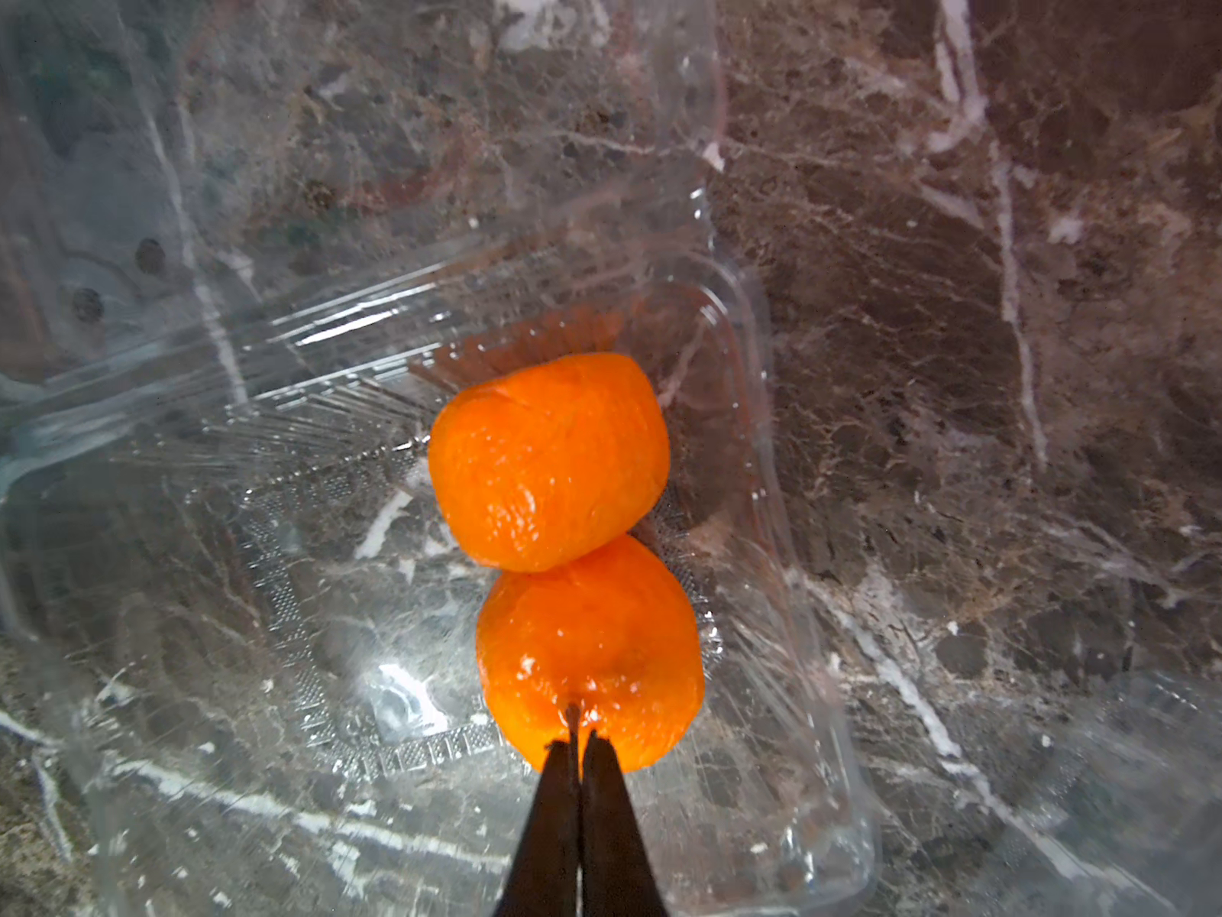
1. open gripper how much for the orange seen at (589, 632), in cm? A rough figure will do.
5 centimeters
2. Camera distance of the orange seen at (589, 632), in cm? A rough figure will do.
11 centimeters
